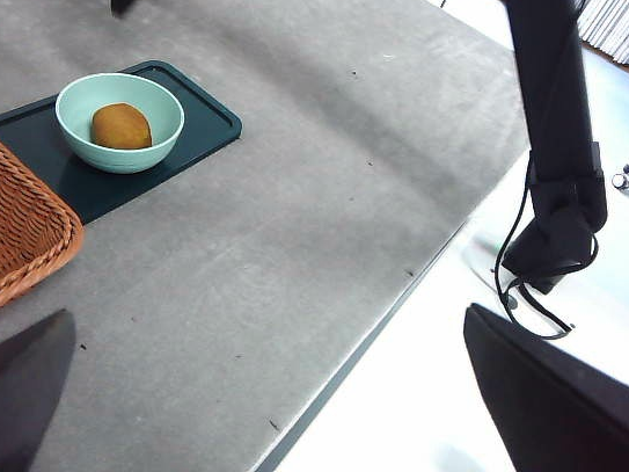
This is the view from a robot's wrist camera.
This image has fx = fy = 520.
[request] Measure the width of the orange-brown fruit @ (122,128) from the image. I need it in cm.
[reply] 5.5 centimetres
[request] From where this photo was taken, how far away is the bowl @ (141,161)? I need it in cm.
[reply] 50.4 centimetres
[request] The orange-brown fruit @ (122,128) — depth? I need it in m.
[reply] 0.516 metres
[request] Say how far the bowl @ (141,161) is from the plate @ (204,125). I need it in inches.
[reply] 5.3 inches
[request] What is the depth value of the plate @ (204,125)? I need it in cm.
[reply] 62.1 centimetres
